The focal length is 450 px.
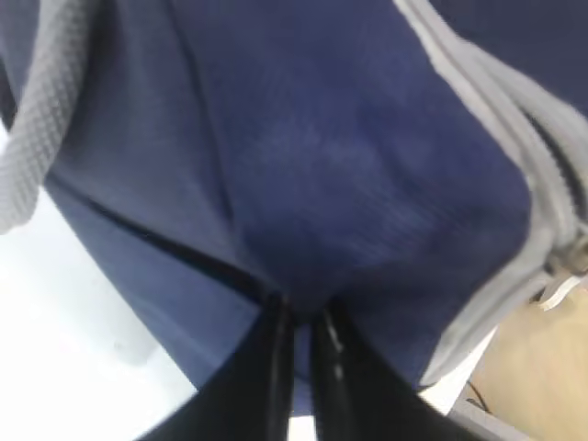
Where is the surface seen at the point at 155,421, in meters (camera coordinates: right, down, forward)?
(-0.082, 0.127, 0.269)

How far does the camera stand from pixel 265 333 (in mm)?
93

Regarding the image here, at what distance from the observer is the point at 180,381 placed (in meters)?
0.279

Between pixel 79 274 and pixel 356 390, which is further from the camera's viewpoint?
pixel 79 274

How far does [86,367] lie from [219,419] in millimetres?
236

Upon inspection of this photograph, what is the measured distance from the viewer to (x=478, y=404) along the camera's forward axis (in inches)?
44.38

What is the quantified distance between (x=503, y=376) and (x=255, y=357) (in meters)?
1.287

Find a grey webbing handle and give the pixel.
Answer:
(37, 120)

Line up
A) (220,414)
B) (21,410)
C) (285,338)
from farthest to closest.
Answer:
(21,410) > (285,338) > (220,414)

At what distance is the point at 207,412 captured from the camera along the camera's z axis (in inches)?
2.64

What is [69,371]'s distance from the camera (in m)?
0.261

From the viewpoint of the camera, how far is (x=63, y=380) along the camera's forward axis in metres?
0.259

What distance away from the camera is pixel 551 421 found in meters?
1.195

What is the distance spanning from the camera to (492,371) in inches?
45.98

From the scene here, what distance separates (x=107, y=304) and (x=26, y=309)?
0.043 meters

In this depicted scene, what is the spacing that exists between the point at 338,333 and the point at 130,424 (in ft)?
0.736

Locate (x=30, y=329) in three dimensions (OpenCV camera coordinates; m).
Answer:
(-0.150, 0.071, 0.260)

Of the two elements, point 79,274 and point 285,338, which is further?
point 79,274
